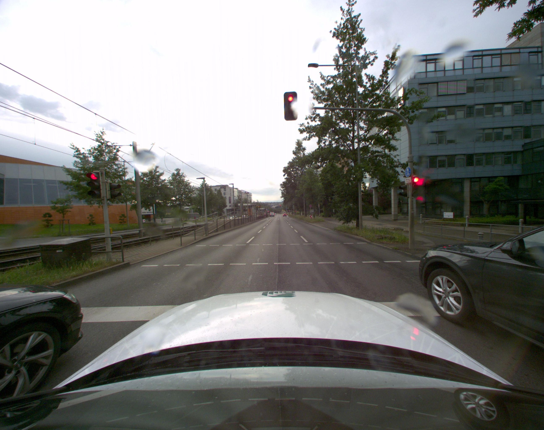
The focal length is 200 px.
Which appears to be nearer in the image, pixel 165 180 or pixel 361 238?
pixel 361 238

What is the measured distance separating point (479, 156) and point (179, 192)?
188 ft

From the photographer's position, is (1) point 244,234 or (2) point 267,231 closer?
(1) point 244,234

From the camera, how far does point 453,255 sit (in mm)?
2769

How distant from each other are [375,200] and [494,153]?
58.6ft

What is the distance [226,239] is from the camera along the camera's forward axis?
1339 cm

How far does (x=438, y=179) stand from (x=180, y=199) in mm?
51868

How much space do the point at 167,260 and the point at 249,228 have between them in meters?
14.8

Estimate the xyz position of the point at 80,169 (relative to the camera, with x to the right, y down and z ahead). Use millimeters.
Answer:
(-27278, -6076, 28417)

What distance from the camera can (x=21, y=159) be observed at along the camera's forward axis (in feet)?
158

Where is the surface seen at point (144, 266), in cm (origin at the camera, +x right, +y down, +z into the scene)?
(-416, 163, 642)

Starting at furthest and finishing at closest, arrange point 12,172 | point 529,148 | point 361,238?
point 12,172, point 529,148, point 361,238

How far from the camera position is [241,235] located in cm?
1526

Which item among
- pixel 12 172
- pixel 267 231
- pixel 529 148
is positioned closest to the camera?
pixel 267 231

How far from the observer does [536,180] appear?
29.0 m

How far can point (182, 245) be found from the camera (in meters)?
10.6

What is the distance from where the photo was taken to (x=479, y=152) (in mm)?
28725

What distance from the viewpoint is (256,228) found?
2199 centimetres

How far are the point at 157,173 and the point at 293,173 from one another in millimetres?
28399

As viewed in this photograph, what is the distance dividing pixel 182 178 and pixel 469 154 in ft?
185

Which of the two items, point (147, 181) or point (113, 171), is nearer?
point (113, 171)

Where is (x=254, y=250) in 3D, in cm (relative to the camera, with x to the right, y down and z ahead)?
(-92, 157, 878)

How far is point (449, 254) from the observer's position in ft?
9.27
